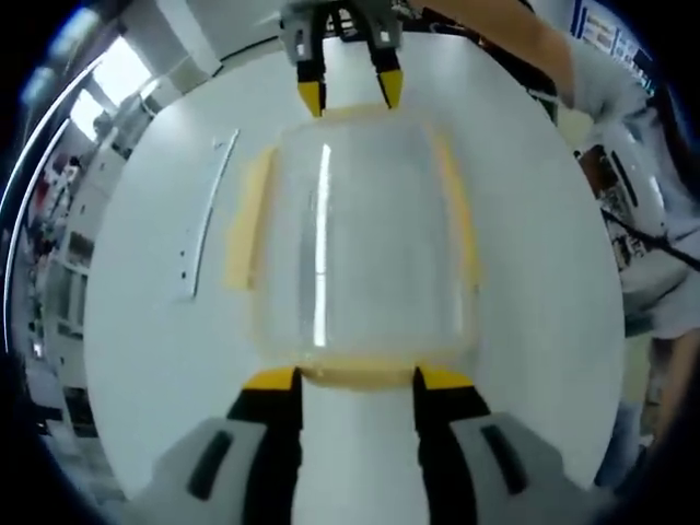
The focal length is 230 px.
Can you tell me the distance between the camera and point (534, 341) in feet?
0.545

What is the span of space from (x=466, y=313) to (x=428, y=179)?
0.146 meters

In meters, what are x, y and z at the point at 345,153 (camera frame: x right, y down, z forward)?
(-0.011, -0.135, 0.262)

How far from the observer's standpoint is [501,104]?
26.6 centimetres

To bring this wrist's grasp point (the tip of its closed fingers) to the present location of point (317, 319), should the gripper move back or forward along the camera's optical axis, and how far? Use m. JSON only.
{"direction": "forward", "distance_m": 0.082}

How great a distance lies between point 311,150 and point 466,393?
0.984ft

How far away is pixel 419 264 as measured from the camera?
0.680ft

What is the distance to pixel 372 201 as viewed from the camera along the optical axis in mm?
235

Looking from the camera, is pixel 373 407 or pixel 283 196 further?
pixel 283 196

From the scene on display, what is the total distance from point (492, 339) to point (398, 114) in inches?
12.06

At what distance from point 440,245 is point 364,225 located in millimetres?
77

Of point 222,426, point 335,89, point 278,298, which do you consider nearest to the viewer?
point 222,426

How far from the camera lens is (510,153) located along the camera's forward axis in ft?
0.763

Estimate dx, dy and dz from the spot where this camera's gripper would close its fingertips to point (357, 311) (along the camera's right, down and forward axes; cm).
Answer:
(0.5, -0.8, 7.9)

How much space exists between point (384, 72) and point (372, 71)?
0.899 feet

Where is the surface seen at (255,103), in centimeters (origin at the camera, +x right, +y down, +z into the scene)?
(-19.9, -32.3, 35.0)

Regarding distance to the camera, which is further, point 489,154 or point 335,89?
point 335,89

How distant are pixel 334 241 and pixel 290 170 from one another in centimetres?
12.0

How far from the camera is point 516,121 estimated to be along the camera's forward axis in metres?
0.250

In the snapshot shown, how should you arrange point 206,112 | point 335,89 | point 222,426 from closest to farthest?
point 222,426 < point 335,89 < point 206,112

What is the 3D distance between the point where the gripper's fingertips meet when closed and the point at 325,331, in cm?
8.1

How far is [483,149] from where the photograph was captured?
23.9 centimetres

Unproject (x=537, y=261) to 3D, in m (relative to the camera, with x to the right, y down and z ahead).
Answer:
(0.195, -0.002, 0.189)

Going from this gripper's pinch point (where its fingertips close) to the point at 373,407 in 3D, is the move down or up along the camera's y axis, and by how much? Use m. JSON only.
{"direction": "down", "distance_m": 0.076}

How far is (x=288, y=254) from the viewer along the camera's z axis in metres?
0.230

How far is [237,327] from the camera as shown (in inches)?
8.45
